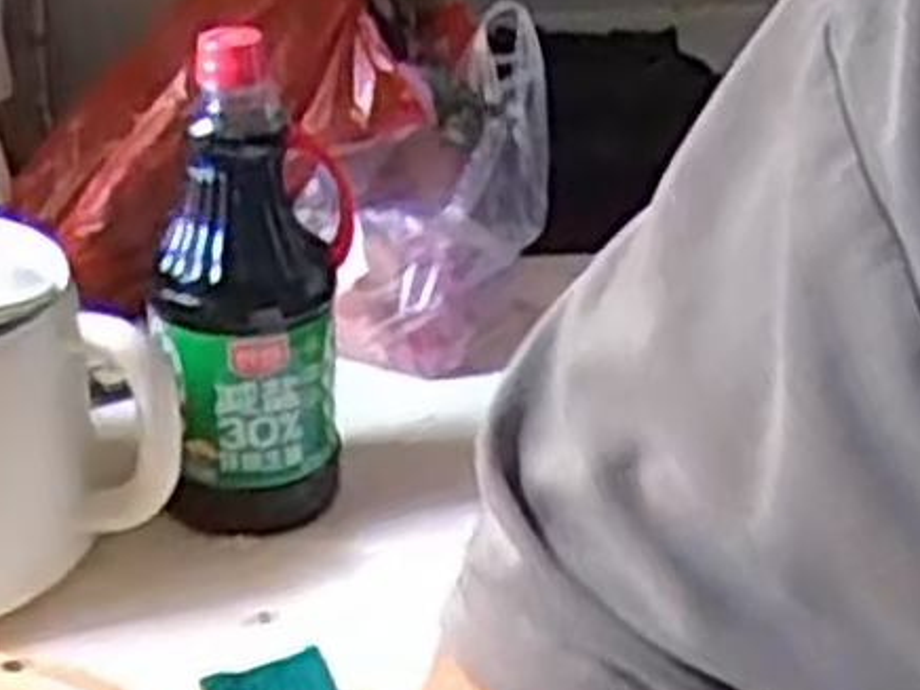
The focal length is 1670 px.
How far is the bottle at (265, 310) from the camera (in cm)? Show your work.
Edge pixels: (255, 27), (228, 537)
Actual span ≈ 25.7 cm
Apparent span = sqrt((255 - 228)^2 + (537 - 27)^2) = 511 px
Distance = focal length * actual span / apparent span = 1670 * 25.7 / 511 = 84.0 cm
